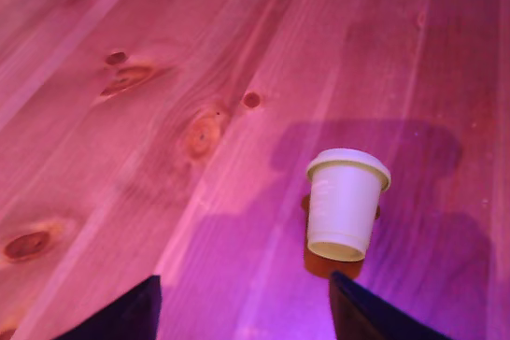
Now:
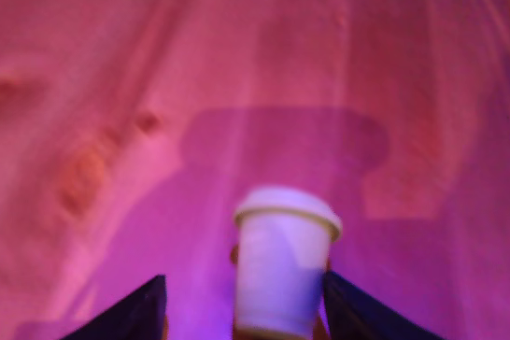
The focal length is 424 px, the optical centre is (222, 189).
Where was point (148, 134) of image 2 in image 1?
[253, 109]
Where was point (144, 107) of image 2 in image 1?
[250, 90]
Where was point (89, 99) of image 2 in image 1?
[207, 81]
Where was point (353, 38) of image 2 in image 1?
[429, 38]
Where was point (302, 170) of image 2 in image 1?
[373, 140]
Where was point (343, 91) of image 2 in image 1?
[415, 80]
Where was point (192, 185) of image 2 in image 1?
[284, 146]
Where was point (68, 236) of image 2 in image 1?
[192, 175]
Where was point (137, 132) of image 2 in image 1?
[245, 108]
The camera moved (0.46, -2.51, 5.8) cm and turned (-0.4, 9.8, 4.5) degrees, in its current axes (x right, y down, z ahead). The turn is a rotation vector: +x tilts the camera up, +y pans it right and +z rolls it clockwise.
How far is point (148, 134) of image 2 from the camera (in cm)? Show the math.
In image 1: (253, 109)
Lens distortion: small
With the camera's turn undone = (253, 109) rotated by (0.4, -9.8, -4.5) degrees = (174, 106)
Parallax in y = 106 − 134 = -28 px
Pixels from centre = 106 − 189 = -83 px
Depth = (focal length × move down − pixels from centre × move ahead) / parallax = (424 × (-2.51) − (-83) × 5.8) / (-28) = (-1064.24 − (-481.4)) / (-28) = -582.84 / (-28) = 20.8 cm
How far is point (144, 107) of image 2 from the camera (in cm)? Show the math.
In image 1: (250, 90)
Lens distortion: small
With the camera's turn undone = (250, 90) rotated by (0.4, -9.8, -4.5) degrees = (169, 87)
Parallax in x = 169 − 144 = 25 px
Pixels from centre = 169 − 222 = -53 px
Depth = (focal length × move right − pixels from centre × move ahead) / parallax = (424 × 0.46 − (-53) × 5.8) / 25 = (195.04 − (-307.4)) / 25 = 502.44 / 25 = 20.1 cm
